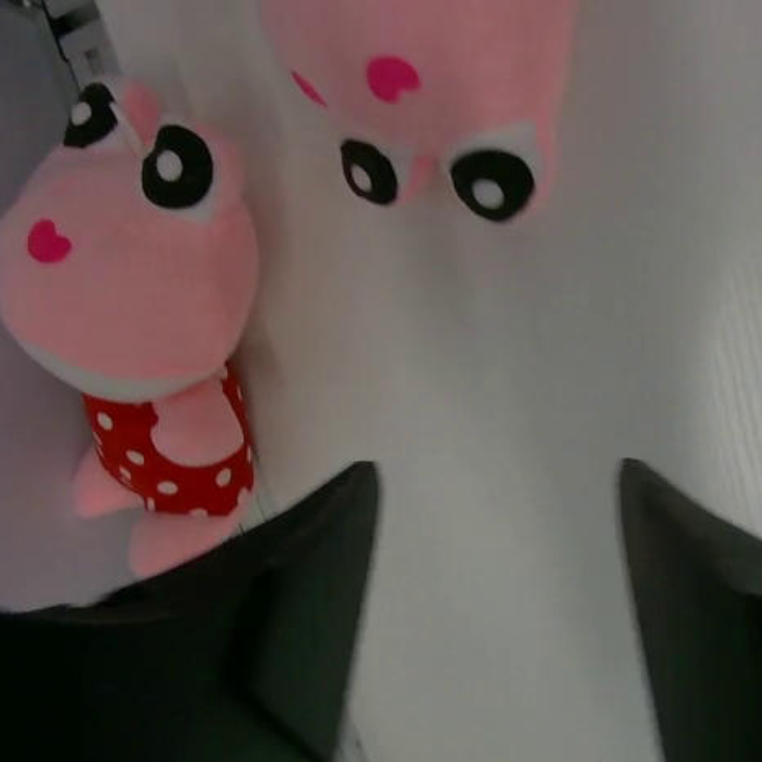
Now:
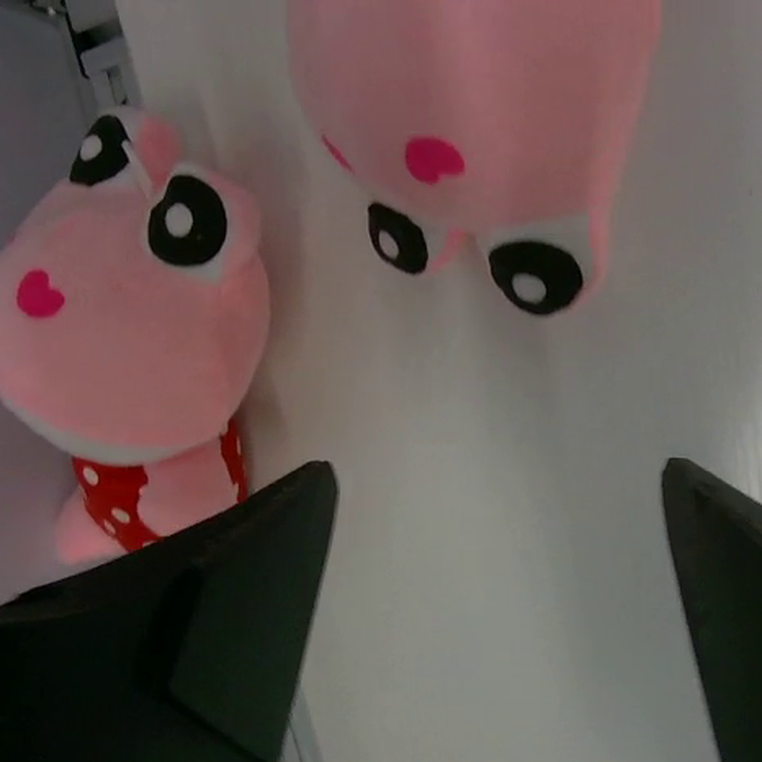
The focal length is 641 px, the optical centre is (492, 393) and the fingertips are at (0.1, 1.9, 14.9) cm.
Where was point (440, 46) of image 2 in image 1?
out of view
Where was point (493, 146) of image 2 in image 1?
[442, 56]
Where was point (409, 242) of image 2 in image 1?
[379, 172]
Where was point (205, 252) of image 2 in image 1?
[194, 193]
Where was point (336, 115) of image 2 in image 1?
[303, 50]
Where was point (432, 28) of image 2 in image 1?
out of view
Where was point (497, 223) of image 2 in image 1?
[454, 136]
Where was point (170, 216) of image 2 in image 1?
[161, 163]
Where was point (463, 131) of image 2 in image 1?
[415, 44]
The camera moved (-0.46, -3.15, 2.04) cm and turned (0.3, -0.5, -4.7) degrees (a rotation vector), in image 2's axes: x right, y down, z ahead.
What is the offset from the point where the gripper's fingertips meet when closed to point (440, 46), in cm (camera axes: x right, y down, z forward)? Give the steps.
Same point in image 1: out of view, so can't triangulate
Estimated depth: about 14.1 cm
Right of the camera = (x - centre x) * depth / focal length = (440 - 492) * 14.1 / 641 = -1.1 cm
Down from the camera = (y - centre y) * depth / focal length = (46 - 393) * 14.1 / 641 = -7.6 cm
From the fingertips = (right, down, depth) - fingertips = (-1.1, -7.6, 14.1) - (0.1, 1.9, 14.9) = (-1.2, -9.5, -0.8) cm
Between the fingers? no
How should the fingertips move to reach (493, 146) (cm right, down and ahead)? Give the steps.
Same point in image 1: (442, 56)
Lens distortion: small
Without the rotation = (442, 56) rotated by (-0.3, 0.5, 4.7) degrees = (475, 58)
Disparity in y = 58 - 146 = -88 px
Pixels from centre = 58 - 393 = -335 px
Depth = (focal length * move down - pixels from centre * move ahead) / disparity = (641 * (-3.15) - (-335) * 2.04) / (-88) = (-2019.15 - (-683.4)) / (-88) = -1335.75 / (-88) = 15.2 cm
Right of the camera = (x - centre x) * depth / focal length = (493 - 492) * 15.2 / 641 = 0.0 cm
Down from the camera = (y - centre y) * depth / focal length = (146 - 393) * 15.2 / 641 = -5.9 cm
From the fingertips = (right, down, depth) - fingertips = (0.0, -5.9, 15.2) - (0.1, 1.9, 14.9) = (-0.1, -7.8, 0.3) cm
Between the fingers? no
